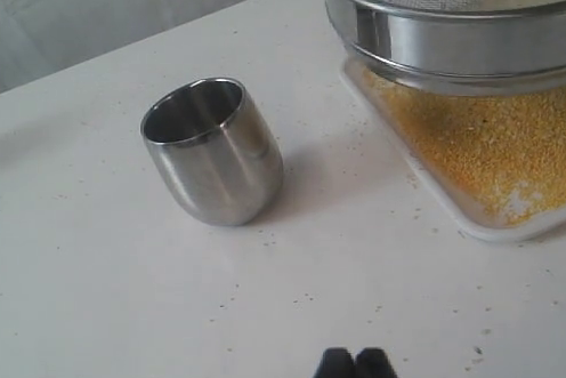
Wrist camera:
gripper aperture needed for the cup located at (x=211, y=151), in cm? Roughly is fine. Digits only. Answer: 7
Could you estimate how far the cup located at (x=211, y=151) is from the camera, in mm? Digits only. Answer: 320
